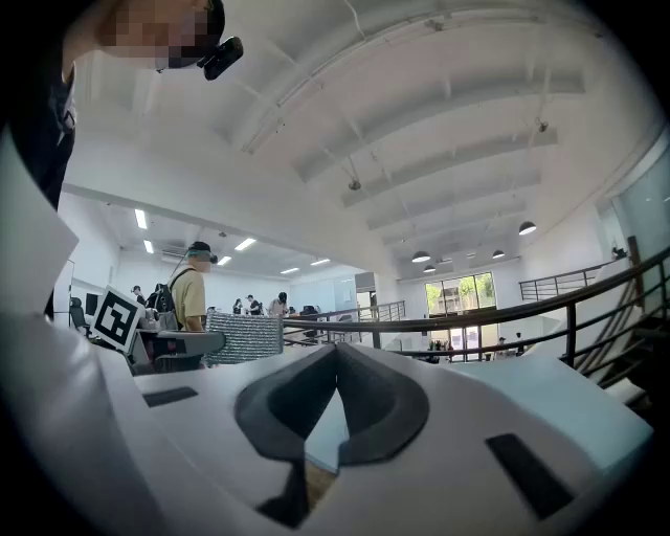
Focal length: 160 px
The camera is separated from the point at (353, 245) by 4.2m.
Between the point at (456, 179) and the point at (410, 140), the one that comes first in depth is the point at (410, 140).
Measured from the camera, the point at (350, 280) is 6.3m away.
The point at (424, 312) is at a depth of 6.4m.
